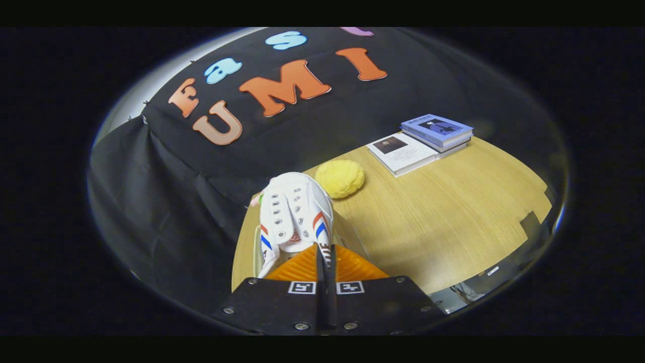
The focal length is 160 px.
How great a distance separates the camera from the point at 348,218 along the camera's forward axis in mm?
450

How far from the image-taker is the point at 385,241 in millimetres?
338

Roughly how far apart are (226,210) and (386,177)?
100.7 cm

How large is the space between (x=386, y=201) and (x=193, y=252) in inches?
41.43

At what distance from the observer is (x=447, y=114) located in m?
0.696

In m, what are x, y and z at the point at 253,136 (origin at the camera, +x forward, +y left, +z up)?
(0.728, 0.364, 0.295)

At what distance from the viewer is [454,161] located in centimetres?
40.1

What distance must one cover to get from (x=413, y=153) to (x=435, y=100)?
0.551 metres

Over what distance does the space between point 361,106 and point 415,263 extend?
0.745 metres

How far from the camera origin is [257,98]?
1.972 feet

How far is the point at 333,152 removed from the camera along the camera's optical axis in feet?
2.754

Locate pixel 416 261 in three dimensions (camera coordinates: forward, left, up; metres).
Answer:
(0.265, -0.182, -0.170)

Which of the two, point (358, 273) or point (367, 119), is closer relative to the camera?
point (358, 273)

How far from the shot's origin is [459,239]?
0.244 meters

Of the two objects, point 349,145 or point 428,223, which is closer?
point 428,223

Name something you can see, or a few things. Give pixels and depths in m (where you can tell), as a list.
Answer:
- pale wooden bench (443,222): 0.297 m
- white canvas shoe (294,217)

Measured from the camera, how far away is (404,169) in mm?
472

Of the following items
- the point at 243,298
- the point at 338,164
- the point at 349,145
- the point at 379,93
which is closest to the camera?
the point at 243,298
